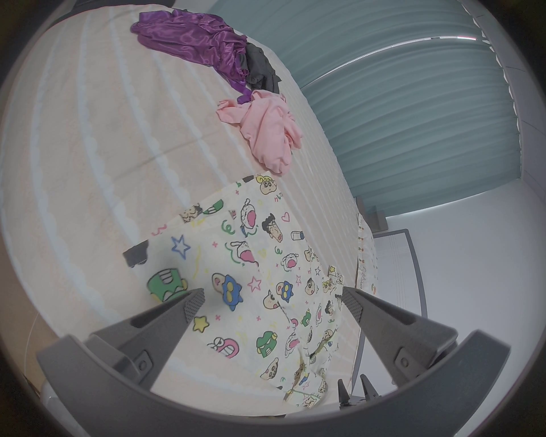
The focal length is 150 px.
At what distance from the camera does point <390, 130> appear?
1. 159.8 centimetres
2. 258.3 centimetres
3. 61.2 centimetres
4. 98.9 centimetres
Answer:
4
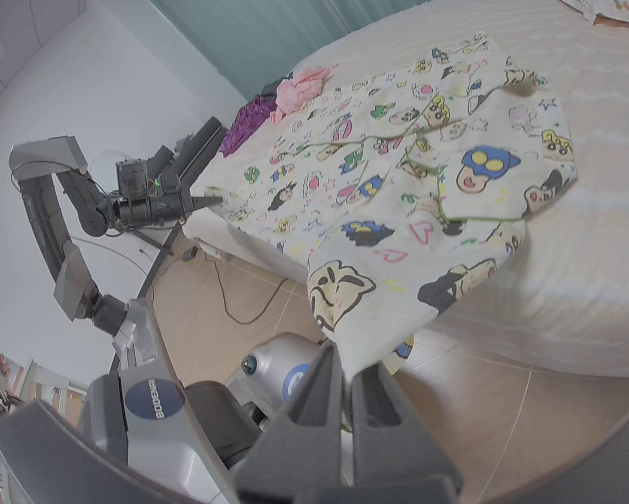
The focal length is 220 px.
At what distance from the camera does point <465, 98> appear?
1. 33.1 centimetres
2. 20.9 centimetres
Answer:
2
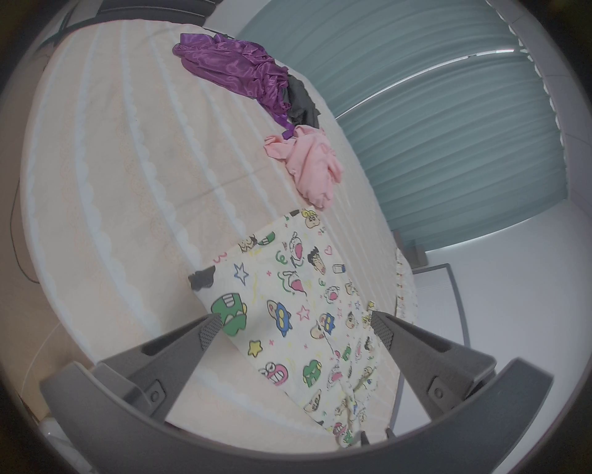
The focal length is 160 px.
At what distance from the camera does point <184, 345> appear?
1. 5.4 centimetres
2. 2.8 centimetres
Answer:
1
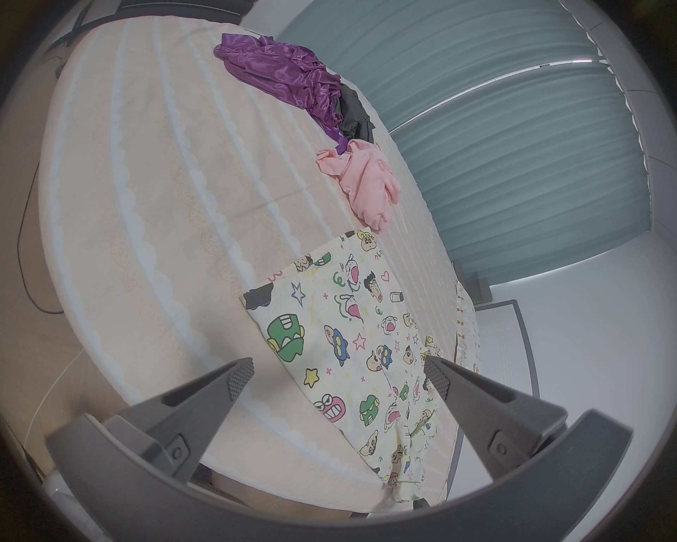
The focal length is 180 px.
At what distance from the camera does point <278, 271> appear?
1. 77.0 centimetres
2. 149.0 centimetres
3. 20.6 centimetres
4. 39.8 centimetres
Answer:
3
